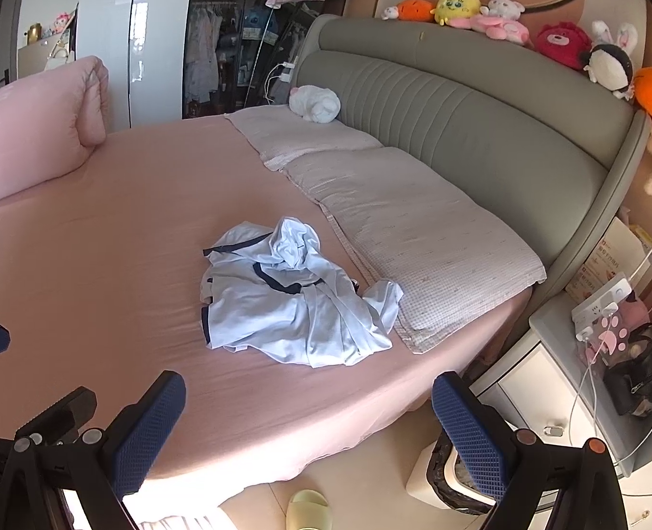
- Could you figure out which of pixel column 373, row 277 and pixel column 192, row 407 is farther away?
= pixel column 373, row 277
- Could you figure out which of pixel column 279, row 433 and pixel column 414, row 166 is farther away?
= pixel column 414, row 166
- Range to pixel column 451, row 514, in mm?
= 559
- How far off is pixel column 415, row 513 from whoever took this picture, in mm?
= 562
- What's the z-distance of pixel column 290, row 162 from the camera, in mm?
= 845
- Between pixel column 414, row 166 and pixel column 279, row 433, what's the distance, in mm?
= 793
